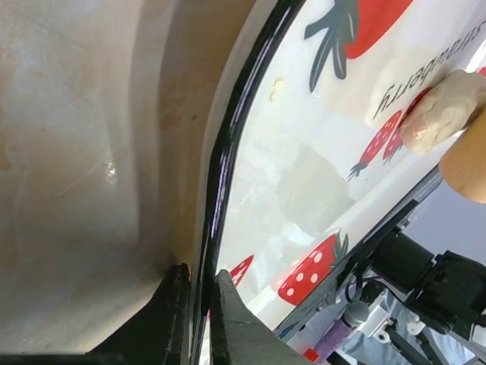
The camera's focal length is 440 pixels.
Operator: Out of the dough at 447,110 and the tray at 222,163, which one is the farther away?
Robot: dough
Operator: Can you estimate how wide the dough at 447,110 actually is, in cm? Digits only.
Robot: 2.7
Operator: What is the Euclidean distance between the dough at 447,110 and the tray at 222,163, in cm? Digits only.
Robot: 17.2
